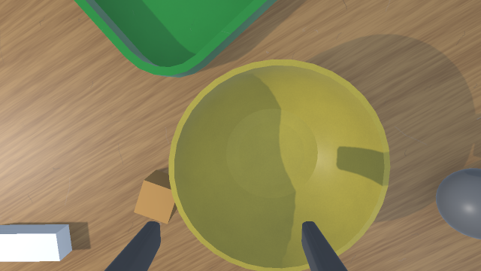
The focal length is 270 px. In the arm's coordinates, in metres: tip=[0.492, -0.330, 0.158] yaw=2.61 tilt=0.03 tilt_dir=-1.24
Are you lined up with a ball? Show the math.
Ball: pixel (461, 201)
Spot straight below the gripper: (238, 178)
Error right in the picture ≈ 0.132 m
Error up in the picture ≈ -0.005 m
Picture right, in the arm's axes = (cos(yaw), sin(yaw)) = (cos(2.61), sin(2.61)) = (-0.862, 0.507)
Picture up, in the arm's axes = (-sin(yaw), cos(yaw)) = (-0.507, -0.862)
Move = error right * picture right + error up * picture up = 0.132 * (-0.862, 0.507) + (-0.005) * (-0.507, -0.862) = (-0.111, 0.071) m
Target = tip + move = (0.492, -0.330) + (-0.111, 0.071) = (0.381, -0.259) m
Length of the move = sqrt((-0.111)^2 + 0.071^2) = 0.132 m
Lined up (within 0.02 m)? 0.132 >= 0.02, so no
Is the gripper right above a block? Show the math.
Block: pixel (156, 198)
Spot straight below the gripper: (238, 178)
Error right in the picture ≈ -0.052 m
Error up in the picture ≈ -0.008 m
Picture right, in the arm's axes = (cos(yaw), sin(yaw)) = (cos(2.61), sin(2.61)) = (-0.862, 0.507)
Picture up, in the arm's axes = (-sin(yaw), cos(yaw)) = (-0.507, -0.862)
Move = error right * picture right + error up * picture up = -0.052 * (-0.862, 0.507) + (-0.008) * (-0.507, -0.862) = (0.049, -0.019) m
Target = tip + move = (0.492, -0.330) + (0.049, -0.019) = (0.541, -0.349) m
Length of the move = sqrt(0.049^2 + (-0.019)^2) = 0.053 m
Lined up (within 0.02 m)? 0.053 >= 0.02, so no
